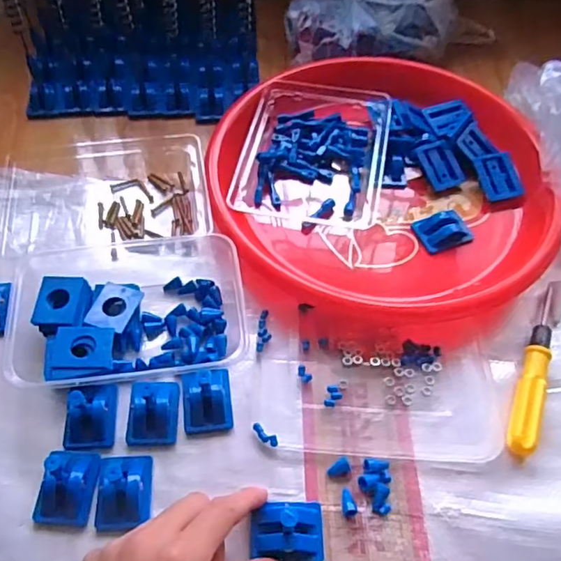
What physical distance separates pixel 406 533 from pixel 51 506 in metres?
0.222

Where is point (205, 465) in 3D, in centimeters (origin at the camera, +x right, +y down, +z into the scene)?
(-5.1, 12.4, 36.7)

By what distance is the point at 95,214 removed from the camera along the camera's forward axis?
478mm

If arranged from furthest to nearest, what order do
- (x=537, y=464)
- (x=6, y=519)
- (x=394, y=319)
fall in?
(x=394, y=319)
(x=537, y=464)
(x=6, y=519)

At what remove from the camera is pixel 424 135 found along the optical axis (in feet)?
1.744

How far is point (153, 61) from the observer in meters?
0.564

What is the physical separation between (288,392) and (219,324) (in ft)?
0.241

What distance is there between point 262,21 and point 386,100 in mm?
221

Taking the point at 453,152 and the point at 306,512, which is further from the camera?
the point at 453,152

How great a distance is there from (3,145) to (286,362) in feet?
1.175

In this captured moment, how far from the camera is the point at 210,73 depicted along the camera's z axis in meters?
0.563

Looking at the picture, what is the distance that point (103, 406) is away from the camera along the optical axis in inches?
14.68

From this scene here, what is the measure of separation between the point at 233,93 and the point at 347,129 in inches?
4.95

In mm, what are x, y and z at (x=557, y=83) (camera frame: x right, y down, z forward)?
(209, -150, 426)

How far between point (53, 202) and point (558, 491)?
0.451 m

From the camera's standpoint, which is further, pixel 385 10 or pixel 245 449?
pixel 385 10

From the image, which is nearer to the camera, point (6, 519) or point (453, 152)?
point (6, 519)

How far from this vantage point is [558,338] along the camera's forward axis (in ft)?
1.402

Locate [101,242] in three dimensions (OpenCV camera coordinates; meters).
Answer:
(-0.154, -0.033, 0.462)

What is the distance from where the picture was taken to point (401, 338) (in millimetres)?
416

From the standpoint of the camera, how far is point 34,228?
0.463m

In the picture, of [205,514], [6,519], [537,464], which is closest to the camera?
[205,514]

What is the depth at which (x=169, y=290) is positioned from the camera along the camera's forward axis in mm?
435
